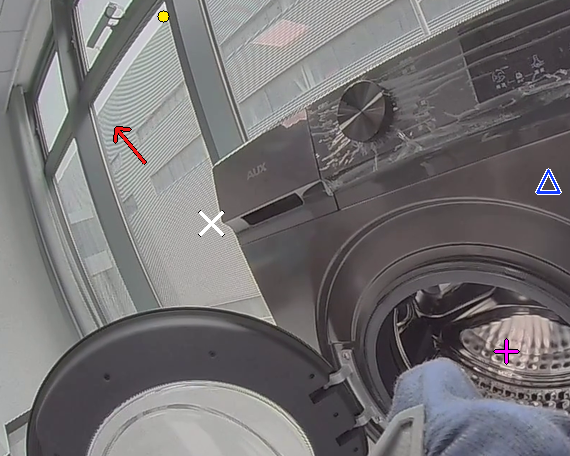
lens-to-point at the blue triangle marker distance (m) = 0.25
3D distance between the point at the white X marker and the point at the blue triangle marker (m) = 1.79
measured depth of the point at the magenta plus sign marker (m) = 0.61
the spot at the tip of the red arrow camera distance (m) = 2.51
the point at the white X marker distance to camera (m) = 1.94
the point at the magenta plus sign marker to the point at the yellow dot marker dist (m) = 2.08
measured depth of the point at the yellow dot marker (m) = 1.82
